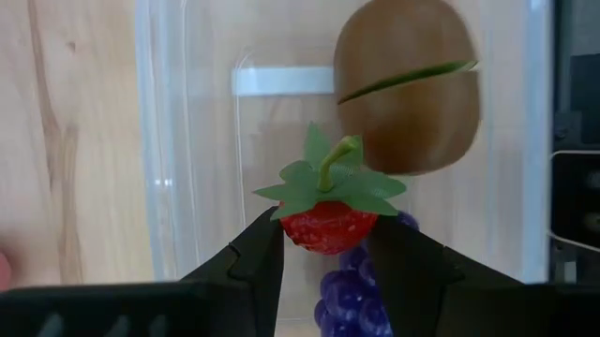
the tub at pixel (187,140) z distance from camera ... 5.3 inches
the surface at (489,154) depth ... 5.9 inches
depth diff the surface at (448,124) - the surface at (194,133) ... -1.4 inches
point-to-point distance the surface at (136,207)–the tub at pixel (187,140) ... 1.5 inches
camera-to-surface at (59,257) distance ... 5.3 inches
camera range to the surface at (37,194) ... 5.2 inches
